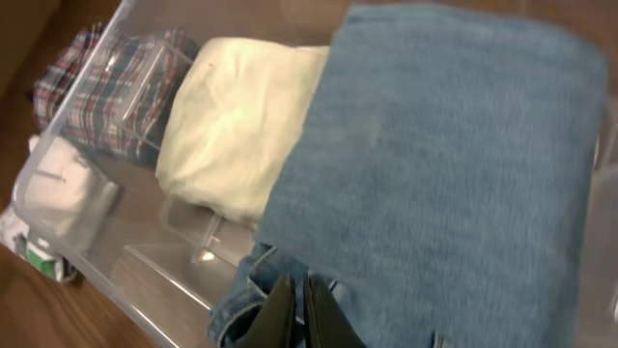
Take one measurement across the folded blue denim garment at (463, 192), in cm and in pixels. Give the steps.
Actual size ≈ 16.2 cm
Endpoints: (283, 169), (586, 209)
Size in pixels = √((586 − 283)² + (209 − 169)²) = 306 px
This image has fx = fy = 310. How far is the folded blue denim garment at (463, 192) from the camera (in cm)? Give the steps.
Distance from the camera = focal length × actual size ÷ size in pixels = 310 × 16.2 ÷ 306 = 16.4 cm
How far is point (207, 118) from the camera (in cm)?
29.1
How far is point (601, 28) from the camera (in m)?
0.25
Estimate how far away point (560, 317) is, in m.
0.14
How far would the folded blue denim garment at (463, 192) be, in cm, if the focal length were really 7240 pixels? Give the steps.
Distance from the camera = focal length × actual size ÷ size in pixels = 7240 × 16.2 ÷ 306 = 383.3 cm
